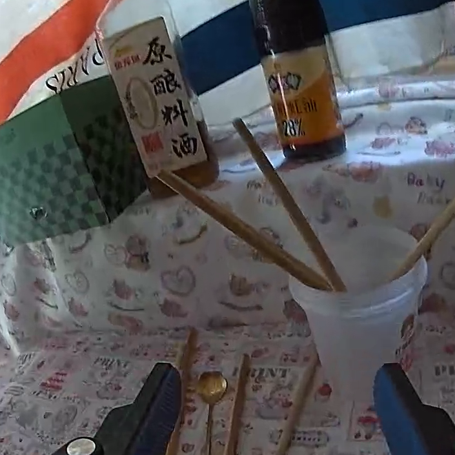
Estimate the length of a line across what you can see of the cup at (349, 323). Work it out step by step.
True size ≈ 14.0 cm
Edges: (337, 396), (367, 226)
Size in the image = √((367 − 337)² + (396 − 226)²) = 173 px
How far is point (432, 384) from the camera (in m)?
0.284
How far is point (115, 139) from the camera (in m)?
0.354
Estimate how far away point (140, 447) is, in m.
0.078
